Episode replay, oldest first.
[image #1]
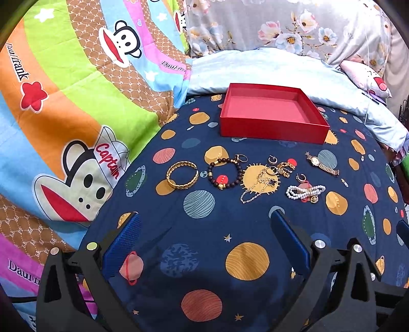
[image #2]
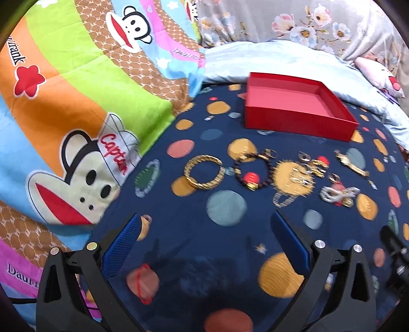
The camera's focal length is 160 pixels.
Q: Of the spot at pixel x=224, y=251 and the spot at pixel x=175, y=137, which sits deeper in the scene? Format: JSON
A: {"result": "spot at pixel x=175, y=137"}
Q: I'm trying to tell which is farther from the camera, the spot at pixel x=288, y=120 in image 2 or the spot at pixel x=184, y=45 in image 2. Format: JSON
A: {"result": "spot at pixel x=184, y=45 in image 2"}
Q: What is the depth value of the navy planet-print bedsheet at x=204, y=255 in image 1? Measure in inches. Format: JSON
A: {"result_in": 7.0}
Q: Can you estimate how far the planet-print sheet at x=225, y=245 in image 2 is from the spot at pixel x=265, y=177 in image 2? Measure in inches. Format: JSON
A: {"result_in": 4.3}
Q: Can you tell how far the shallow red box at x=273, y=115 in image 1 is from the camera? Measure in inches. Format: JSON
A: {"result_in": 14.9}
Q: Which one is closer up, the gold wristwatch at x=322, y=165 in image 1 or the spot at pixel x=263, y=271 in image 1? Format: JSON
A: {"result": "spot at pixel x=263, y=271 in image 1"}
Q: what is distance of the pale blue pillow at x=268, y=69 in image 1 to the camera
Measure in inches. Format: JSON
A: {"result_in": 24.3}
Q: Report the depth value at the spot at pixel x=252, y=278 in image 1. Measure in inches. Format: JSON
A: {"result_in": 5.8}
